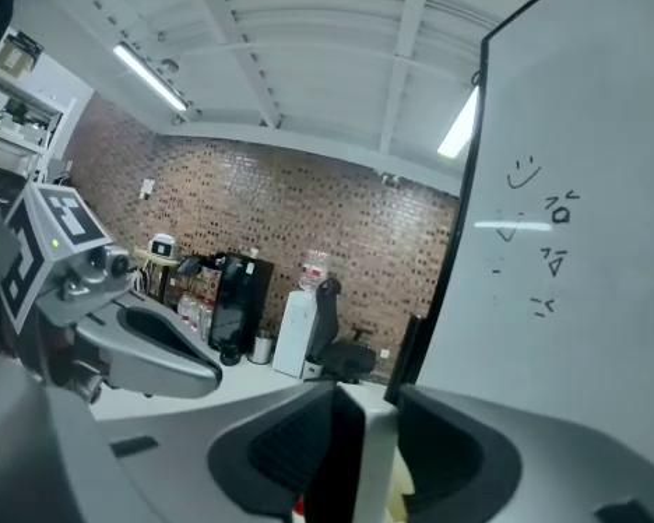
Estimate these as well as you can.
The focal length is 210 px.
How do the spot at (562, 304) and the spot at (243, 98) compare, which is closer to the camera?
The spot at (562, 304)

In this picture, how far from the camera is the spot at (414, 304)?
2.24 m

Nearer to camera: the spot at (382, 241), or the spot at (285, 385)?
The spot at (285, 385)

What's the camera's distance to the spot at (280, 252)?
2.50 m

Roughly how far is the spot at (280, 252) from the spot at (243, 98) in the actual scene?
2.10 m

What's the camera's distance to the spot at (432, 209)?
2.31 m

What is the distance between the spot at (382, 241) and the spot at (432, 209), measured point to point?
0.76 m

